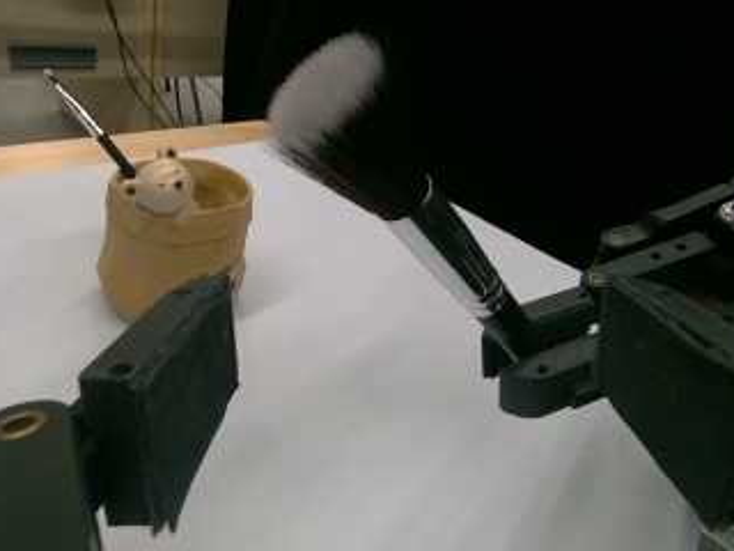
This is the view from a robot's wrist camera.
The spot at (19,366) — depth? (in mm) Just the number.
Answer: 246
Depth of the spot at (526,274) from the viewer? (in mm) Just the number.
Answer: 465
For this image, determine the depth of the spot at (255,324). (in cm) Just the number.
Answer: 31.6
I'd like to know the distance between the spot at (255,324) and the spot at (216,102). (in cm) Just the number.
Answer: 173.5
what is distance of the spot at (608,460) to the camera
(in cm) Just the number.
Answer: 29.7
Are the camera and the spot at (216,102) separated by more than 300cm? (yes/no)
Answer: no
